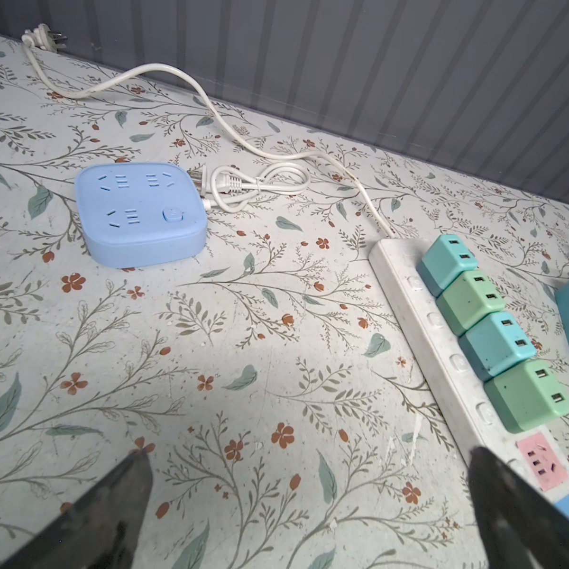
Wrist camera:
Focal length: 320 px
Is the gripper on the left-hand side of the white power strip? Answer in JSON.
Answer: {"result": true}
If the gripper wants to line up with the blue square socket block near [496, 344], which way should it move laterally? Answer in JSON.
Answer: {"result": "right"}
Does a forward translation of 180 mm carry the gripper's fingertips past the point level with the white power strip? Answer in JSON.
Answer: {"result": true}
